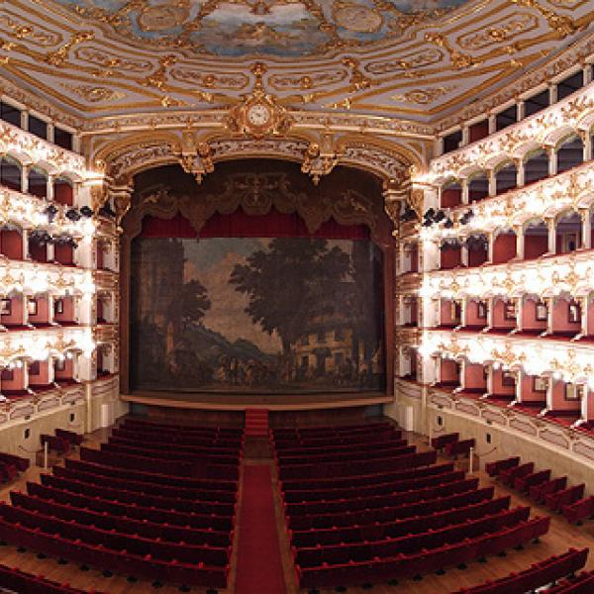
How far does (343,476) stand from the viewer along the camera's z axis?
1412 centimetres

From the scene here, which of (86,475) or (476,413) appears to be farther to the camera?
(476,413)

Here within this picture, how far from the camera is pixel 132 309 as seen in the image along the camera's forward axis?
2373 centimetres

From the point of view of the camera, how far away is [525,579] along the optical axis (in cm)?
814

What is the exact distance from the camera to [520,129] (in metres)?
16.0

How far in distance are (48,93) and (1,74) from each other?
181 centimetres

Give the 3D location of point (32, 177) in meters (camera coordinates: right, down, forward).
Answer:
(-9.57, -4.31, 19.53)

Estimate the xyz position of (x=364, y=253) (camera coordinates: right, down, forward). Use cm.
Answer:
(304, -193, 2423)

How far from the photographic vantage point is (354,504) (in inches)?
446

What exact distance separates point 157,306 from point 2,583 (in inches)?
644

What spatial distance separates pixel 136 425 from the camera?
759 inches

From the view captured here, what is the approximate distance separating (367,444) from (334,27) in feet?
38.3

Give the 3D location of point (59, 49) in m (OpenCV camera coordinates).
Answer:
(-6.35, -6.64, 14.48)

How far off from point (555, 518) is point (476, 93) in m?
12.7

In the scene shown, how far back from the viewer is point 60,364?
1994 centimetres

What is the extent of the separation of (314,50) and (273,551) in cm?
1267

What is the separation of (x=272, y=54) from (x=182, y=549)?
12856 millimetres

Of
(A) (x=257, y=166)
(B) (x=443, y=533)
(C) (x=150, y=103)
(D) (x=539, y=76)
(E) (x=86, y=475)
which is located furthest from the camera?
(A) (x=257, y=166)

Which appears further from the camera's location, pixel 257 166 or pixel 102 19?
pixel 257 166

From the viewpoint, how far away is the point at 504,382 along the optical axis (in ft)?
57.8

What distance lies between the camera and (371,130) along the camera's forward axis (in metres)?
19.4

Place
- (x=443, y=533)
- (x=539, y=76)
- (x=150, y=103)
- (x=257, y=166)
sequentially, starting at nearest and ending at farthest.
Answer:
(x=443, y=533) → (x=539, y=76) → (x=150, y=103) → (x=257, y=166)

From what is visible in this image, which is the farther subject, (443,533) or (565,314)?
(565,314)
